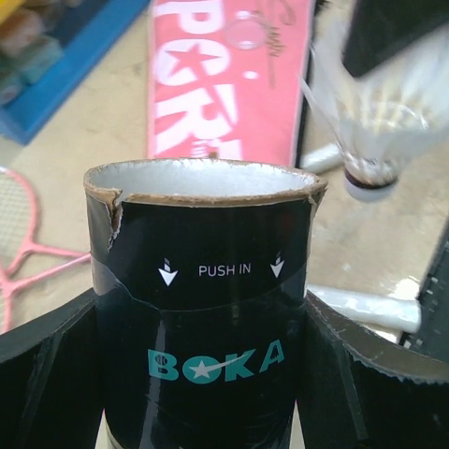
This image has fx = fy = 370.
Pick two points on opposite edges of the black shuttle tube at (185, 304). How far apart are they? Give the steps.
Actual size ≈ 5.9 cm
Edge pixels: (95, 304), (304, 304)
Apparent size = 304 - 95 = 209 px
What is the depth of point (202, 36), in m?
0.502
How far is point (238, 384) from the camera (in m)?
0.091
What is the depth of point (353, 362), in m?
0.075
